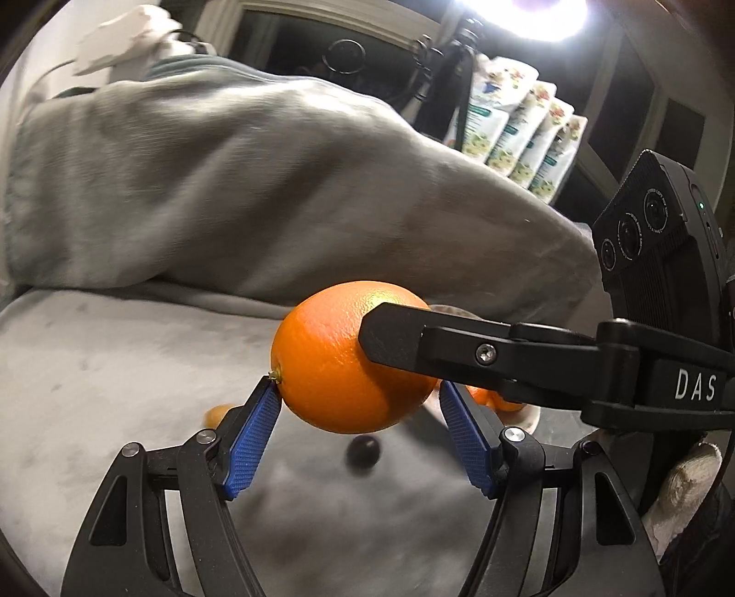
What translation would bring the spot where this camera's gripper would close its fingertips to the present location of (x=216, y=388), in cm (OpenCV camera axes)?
(-11.0, 2.8, 5.6)

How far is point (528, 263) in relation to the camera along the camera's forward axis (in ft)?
1.03

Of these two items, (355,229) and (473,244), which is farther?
(473,244)

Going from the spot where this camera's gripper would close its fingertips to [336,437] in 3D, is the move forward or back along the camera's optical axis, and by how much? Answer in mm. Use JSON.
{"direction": "forward", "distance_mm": 63}

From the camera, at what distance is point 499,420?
82 millimetres

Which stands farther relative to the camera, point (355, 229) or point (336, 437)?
point (355, 229)

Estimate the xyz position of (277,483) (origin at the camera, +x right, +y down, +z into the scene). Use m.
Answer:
(-0.055, 0.116, 0.152)

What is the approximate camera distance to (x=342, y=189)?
8.38 inches

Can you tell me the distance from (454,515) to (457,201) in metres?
0.27

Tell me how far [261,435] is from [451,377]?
0.07 metres

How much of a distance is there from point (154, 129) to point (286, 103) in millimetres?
98

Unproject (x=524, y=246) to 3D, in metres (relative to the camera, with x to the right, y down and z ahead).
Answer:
(0.196, -0.071, 0.295)

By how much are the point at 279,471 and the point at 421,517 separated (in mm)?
107

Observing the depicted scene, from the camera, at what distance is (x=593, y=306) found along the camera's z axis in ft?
1.52

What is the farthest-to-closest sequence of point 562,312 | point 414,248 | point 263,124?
point 562,312 > point 414,248 > point 263,124

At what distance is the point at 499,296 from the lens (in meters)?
0.34

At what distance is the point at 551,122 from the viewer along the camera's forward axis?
35.2cm

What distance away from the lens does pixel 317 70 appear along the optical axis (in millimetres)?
755

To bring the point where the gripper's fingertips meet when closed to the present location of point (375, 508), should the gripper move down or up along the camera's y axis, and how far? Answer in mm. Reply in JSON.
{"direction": "down", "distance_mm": 105}

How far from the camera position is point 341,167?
0.20m

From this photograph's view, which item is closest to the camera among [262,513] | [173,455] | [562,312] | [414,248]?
[173,455]

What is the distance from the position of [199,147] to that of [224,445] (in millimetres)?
187

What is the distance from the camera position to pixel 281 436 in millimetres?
179

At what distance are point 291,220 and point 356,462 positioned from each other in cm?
19.6

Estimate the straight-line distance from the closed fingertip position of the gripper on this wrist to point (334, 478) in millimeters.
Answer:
94

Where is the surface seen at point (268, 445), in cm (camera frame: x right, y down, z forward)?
(-6.5, 9.7, 17.0)

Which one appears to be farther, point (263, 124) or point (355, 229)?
point (355, 229)
